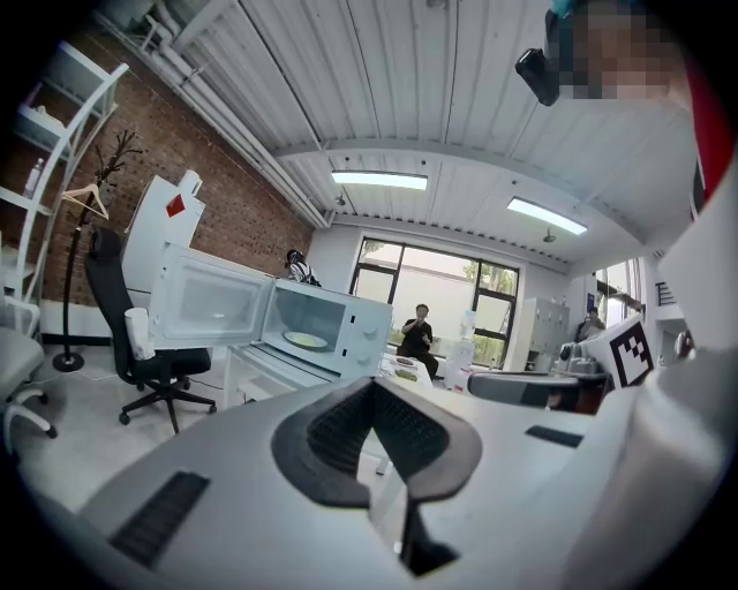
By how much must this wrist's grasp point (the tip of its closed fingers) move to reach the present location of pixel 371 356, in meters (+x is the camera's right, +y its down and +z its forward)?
(-0.009, 0.113, 0.313)

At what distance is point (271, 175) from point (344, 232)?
5.406 ft

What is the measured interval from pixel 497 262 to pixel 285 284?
140.14 inches

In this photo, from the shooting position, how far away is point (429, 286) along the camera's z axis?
3023mm

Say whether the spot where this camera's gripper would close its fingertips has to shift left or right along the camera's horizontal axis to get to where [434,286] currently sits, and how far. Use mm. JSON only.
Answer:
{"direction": "right", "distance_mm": 1102}

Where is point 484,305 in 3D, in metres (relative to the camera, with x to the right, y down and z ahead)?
(2.063, 0.274, 2.852)

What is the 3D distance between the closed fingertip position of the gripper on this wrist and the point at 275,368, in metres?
0.46

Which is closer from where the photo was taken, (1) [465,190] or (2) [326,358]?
(2) [326,358]

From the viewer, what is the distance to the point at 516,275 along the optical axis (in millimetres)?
2795

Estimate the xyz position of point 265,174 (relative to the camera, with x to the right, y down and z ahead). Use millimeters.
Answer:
(-1431, -1572, 1858)

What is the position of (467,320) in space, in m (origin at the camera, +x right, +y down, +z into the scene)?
(1.460, 0.459, 2.446)

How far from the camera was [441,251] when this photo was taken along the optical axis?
3059 millimetres

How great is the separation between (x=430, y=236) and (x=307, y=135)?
2430 mm

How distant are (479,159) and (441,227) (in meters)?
1.66

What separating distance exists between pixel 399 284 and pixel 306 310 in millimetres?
2492

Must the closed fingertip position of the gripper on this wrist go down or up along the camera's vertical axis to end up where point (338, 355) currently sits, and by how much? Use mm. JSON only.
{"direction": "down", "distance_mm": 127}

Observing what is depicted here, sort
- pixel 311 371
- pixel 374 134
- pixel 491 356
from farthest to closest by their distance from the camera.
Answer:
pixel 491 356 > pixel 374 134 > pixel 311 371

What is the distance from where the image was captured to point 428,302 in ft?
9.82

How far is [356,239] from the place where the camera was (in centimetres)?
322.0

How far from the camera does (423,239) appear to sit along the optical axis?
3.00 metres

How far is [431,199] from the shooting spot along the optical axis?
2.31m

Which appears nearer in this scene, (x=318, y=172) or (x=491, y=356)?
(x=318, y=172)

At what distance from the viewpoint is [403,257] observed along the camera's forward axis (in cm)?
314.7

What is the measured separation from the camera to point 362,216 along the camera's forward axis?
3.15 metres

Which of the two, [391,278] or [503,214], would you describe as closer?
[503,214]

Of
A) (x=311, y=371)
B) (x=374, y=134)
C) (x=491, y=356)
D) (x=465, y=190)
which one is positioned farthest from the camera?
(x=491, y=356)

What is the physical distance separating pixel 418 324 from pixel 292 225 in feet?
8.69
